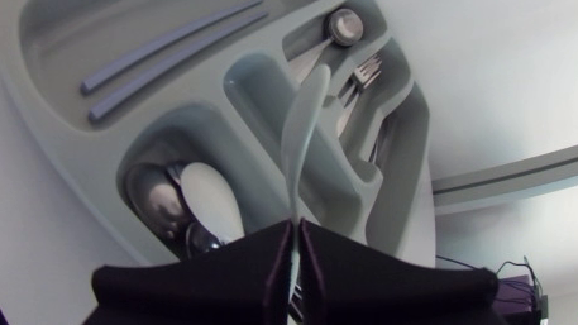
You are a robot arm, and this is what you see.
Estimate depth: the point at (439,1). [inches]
17.8
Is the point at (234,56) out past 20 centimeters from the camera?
no
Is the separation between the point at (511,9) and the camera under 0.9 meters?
yes
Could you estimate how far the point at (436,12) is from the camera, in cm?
46.9
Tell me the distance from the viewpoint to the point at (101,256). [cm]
10.6
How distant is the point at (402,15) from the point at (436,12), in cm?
7.5
